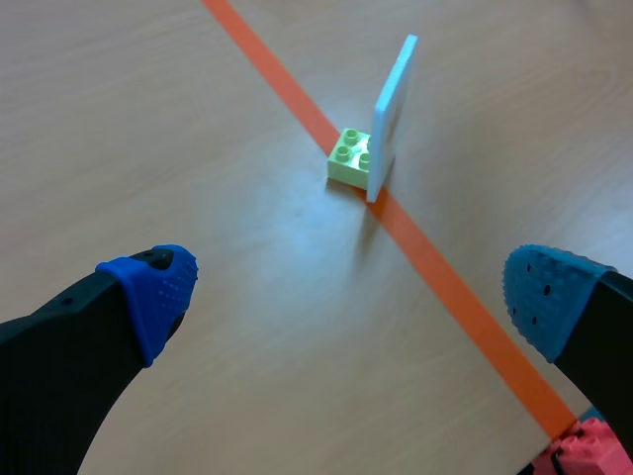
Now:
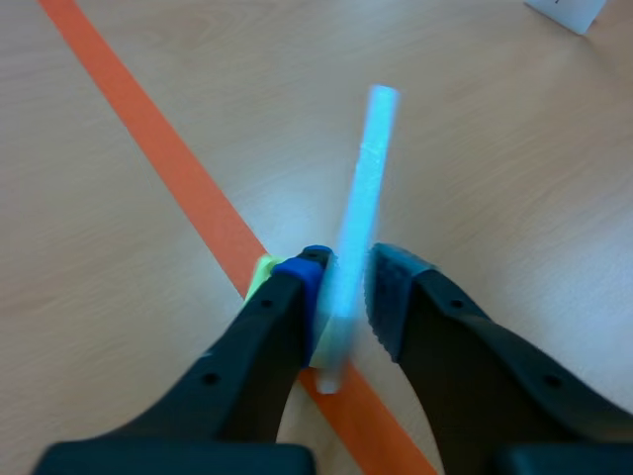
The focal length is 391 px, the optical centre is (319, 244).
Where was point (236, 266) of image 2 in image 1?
[323, 140]
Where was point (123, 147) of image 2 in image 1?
[251, 73]
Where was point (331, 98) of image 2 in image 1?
[378, 43]
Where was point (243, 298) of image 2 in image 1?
[327, 156]
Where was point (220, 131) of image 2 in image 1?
[308, 64]
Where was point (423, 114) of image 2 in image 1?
[440, 55]
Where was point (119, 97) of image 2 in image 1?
[244, 42]
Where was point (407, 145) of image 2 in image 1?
[427, 75]
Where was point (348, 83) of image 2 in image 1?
[390, 33]
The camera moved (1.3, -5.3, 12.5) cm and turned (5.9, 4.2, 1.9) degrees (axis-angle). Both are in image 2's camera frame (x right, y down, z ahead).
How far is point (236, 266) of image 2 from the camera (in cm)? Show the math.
Same point in image 1: (323, 140)
Lens distortion: small
With the camera's turn undone = (323, 140) rotated by (-5.9, -4.2, -1.9) degrees = (292, 182)
Parallax in y = 182 - 266 = -84 px
Pixels from centre = 182 - 244 = -62 px
Depth = (focal length · move down - pixels from centre · move ahead) / parallax = (391 · (-5.3) - (-62) · 12.5) / (-84) = (-2072.3 - (-775)) / (-84) = -1297.3 / (-84) = 15.4 cm
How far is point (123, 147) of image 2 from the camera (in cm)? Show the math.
Same point in image 1: (251, 73)
Lens distortion: small
With the camera's turn undone = (251, 73) rotated by (-5.9, -4.2, -1.9) degrees = (219, 120)
Parallax in x = 219 - 123 = 96 px
Pixels from centre = 219 - 319 = -100 px
Depth = (focal length · move right - pixels from centre · move ahead) / parallax = (391 · 1.3 - (-100) · 12.5) / 96 = (508.3 - (-1250)) / 96 = 1758.3 / 96 = 18.3 cm
